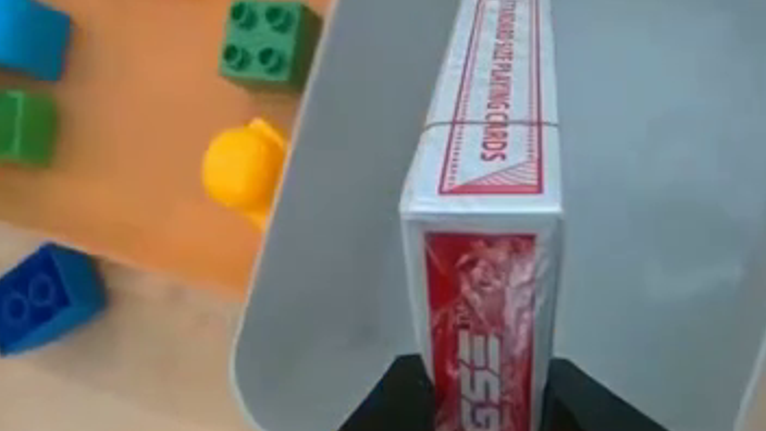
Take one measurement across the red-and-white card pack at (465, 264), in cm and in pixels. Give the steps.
Real size ≈ 1.8 cm
Edge pixels: (408, 264), (558, 264)
Size in the image = 558 - 408 = 150 px
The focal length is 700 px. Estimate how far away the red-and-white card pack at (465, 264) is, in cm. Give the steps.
Distance = focal length · real size / size in the image = 700 · 1.8 / 150 = 8.4 cm
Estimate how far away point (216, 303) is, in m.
0.297
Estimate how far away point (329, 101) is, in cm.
20.7
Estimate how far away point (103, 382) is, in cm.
31.4
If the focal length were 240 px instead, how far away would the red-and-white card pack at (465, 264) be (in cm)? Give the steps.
Distance = focal length · real size / size in the image = 240 · 1.8 / 150 = 2.9 cm
